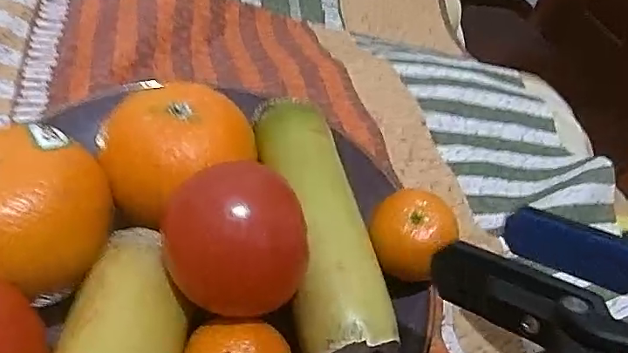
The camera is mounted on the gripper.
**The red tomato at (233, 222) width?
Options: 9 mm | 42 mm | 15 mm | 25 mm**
42 mm

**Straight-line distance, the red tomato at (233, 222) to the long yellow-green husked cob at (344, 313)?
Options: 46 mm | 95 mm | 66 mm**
46 mm

